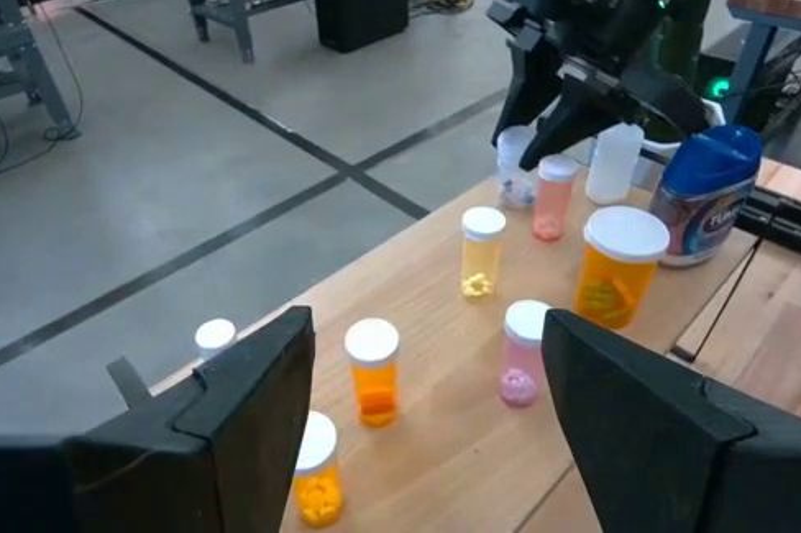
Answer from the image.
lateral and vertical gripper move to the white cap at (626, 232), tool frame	right 13 cm / down 4 cm
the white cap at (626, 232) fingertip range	24 cm
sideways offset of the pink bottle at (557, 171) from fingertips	right 10 cm
